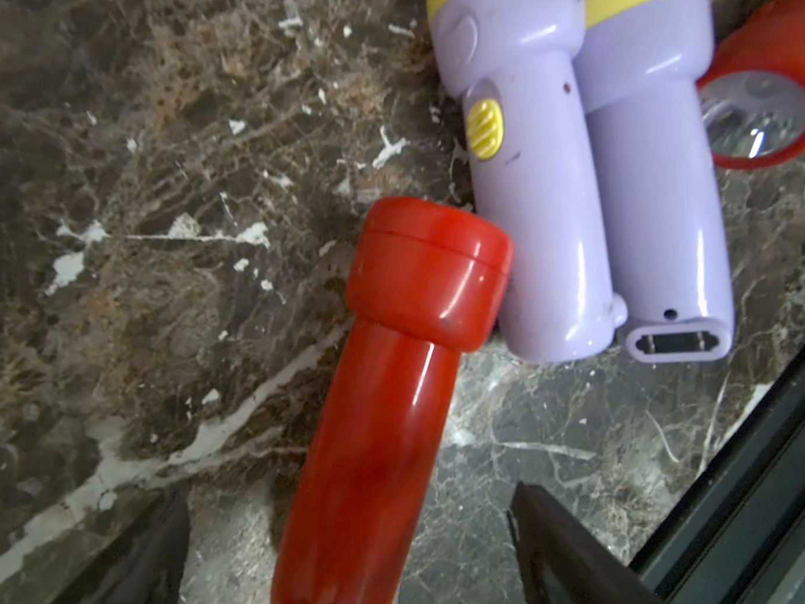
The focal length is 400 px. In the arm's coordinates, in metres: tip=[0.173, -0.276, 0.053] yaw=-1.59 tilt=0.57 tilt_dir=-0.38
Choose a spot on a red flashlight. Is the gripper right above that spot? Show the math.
Red flashlight: at (427, 282)
Spot straight below the gripper: (344, 497)
Gap right in the picture ≈ 0.021 m
Gap up in the picture ≈ 0.051 m
Picture right, in the arm's axes = (cos(yaw), sin(yaw)) = (cos(-1.59), sin(-1.59)) = (-0.019, -1.000)
Picture up, in the arm's axes = (-sin(yaw), cos(yaw)) = (1.000, -0.019)
Move = gap right × picture right + gap up × picture up = 0.021 × (-0.019, -1.000) + 0.051 × (1.000, -0.019) = (0.051, -0.022) m
Target = tip + move = (0.173, -0.276) + (0.051, -0.022) = (0.224, -0.298) m
Distance to move = √(0.051² + (-0.022)²) = 0.056 m
Lined up (within 0.02 m)? 0.056 ≥ 0.02, so no
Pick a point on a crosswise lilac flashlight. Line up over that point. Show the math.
Crosswise lilac flashlight: at (643, 59)
Spot straight below the gripper: (344, 497)
Gap right in the picture ≈ 0.097 m
Gap up in the picture ≈ 0.118 m
Picture right, in the arm's axes = (cos(yaw), sin(yaw)) = (cos(-1.59), sin(-1.59)) = (-0.019, -1.000)
Picture up, in the arm's axes = (-sin(yaw), cos(yaw)) = (1.000, -0.019)
Move = gap right × picture right + gap up × picture up = 0.097 × (-0.019, -1.000) + 0.118 × (1.000, -0.019) = (0.116, -0.099) m
Target = tip + move = (0.173, -0.276) + (0.116, -0.099) = (0.289, -0.375) m
Distance to move = √(0.116² + (-0.099)²) = 0.153 m
Lined up already (within 0.02 m)? 0.153 ≥ 0.02, so no
